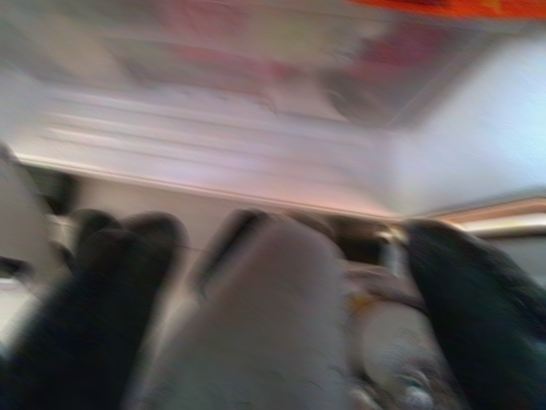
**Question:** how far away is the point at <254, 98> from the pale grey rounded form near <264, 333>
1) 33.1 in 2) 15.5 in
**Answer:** 2

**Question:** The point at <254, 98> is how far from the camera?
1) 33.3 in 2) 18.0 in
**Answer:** 2

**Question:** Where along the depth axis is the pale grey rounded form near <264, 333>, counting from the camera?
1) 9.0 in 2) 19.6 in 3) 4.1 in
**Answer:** 3

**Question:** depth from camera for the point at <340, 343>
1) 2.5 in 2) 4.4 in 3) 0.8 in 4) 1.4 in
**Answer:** 2

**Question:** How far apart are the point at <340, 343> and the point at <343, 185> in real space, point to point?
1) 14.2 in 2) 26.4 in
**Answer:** 1

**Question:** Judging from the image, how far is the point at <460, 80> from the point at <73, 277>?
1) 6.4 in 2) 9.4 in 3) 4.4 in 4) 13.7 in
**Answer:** 4

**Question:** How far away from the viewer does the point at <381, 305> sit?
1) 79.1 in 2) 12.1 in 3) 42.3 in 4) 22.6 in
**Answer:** 2

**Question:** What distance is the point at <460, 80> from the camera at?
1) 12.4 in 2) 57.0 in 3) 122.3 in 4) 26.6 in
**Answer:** 1

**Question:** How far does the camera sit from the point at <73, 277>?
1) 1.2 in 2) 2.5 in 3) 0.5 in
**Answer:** 2

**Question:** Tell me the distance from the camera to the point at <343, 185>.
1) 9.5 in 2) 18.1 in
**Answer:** 2

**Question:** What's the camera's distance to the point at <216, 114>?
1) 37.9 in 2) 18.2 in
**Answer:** 2

